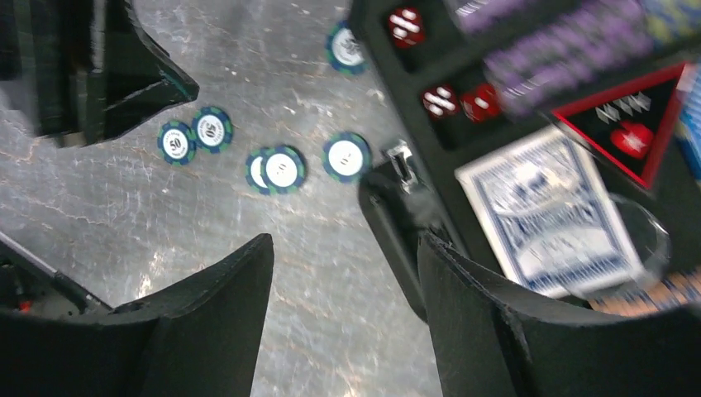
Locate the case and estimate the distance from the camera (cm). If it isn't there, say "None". (450, 145), 22 cm
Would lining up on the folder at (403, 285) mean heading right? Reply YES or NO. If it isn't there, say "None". None
